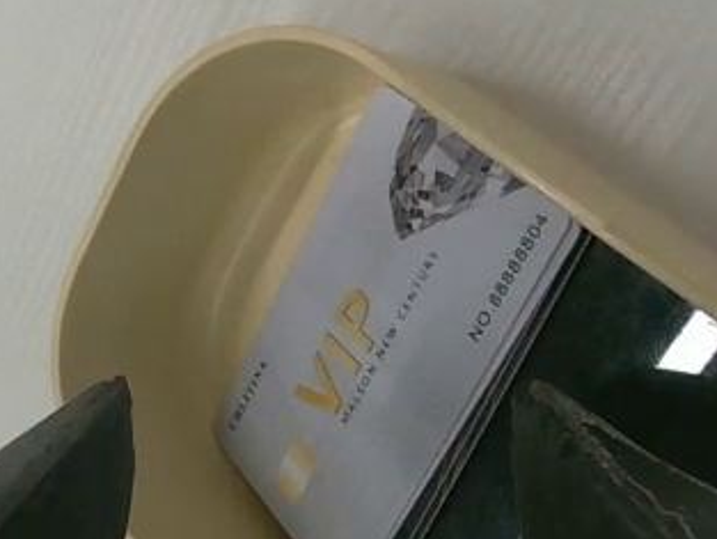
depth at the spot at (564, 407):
131 mm.
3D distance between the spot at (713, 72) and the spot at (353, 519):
102 mm.
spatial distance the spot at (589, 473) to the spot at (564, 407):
25 mm.
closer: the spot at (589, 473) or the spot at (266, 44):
The spot at (589, 473).
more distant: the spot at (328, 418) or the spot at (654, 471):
The spot at (328, 418).
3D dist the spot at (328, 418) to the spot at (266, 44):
72 mm.
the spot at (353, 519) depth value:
186 mm.
